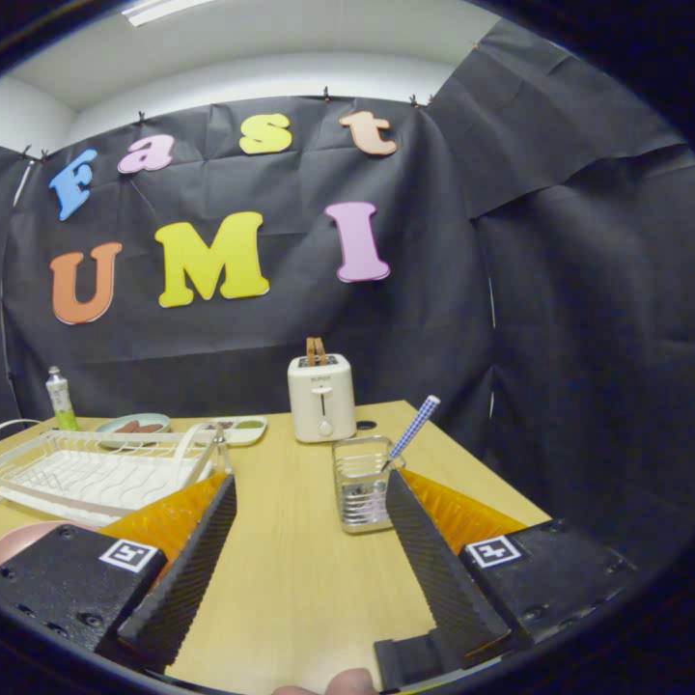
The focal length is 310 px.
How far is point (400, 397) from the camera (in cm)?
95.7
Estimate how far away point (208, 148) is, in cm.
83.7
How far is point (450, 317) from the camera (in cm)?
92.7
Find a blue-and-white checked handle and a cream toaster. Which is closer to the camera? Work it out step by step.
Blue-and-white checked handle: at (432, 402), depth ~ 29.9 cm
Cream toaster: at (321, 382), depth ~ 57.0 cm
Compare the depths: 29.9 < 57.0
Closer: blue-and-white checked handle
